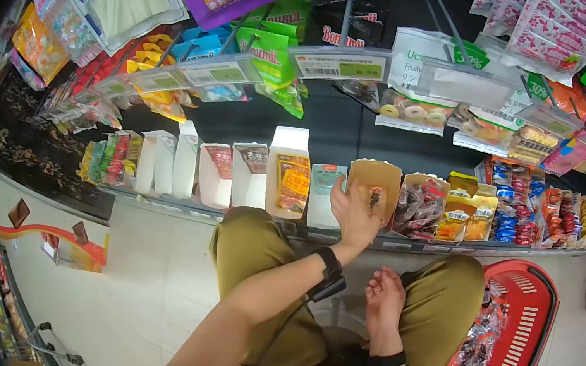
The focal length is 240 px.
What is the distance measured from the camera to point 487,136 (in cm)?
29.6

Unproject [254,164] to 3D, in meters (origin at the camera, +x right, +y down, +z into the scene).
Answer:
(-0.105, -0.051, 0.645)

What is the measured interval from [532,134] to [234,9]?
1.652ft

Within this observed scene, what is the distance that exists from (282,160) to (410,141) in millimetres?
378

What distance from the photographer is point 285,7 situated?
1.176 ft

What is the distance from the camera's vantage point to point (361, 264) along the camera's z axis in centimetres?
68.6

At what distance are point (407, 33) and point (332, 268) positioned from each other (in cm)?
35.2

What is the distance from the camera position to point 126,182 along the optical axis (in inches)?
27.09

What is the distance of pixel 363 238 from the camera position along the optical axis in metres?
0.388

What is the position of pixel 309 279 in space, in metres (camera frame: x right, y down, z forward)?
(0.021, 0.142, 0.332)

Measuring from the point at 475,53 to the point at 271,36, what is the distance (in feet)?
0.883

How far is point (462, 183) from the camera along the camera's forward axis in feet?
1.443

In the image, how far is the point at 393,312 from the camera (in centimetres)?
32.3

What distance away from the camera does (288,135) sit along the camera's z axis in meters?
0.537

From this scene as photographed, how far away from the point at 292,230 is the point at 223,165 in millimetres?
274

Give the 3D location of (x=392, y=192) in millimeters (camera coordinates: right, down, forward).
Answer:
(262, 23, 594)

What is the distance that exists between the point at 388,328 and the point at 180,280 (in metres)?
0.796

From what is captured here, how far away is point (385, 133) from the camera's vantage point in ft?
2.120
